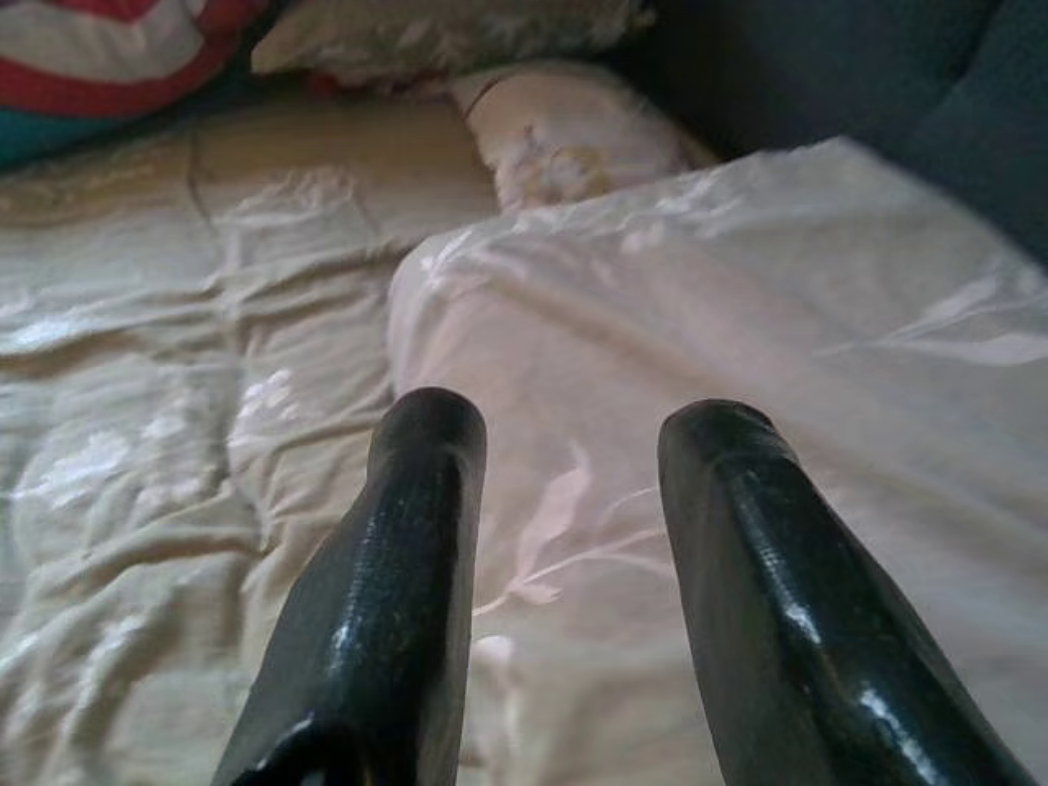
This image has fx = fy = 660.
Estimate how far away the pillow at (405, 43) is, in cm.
73.3
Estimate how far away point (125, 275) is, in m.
0.589
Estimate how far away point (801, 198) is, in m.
0.431
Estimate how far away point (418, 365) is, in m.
0.399
